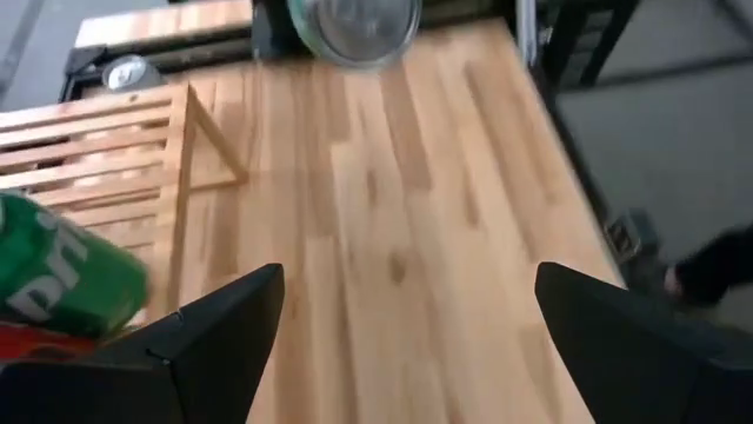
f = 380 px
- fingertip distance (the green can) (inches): 8.7
